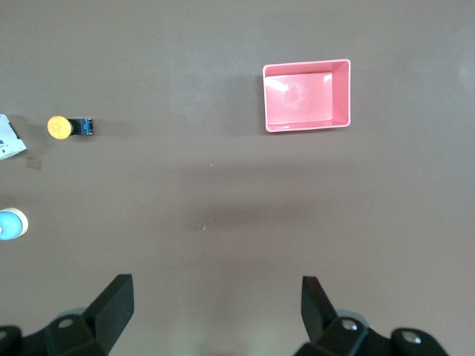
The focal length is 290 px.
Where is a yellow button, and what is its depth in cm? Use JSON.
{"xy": [60, 127], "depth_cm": 47.3}
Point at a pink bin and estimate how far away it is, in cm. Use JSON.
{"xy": [306, 93], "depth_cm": 54.0}
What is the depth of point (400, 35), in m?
0.522
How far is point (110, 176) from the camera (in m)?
0.571
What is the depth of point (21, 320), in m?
0.638
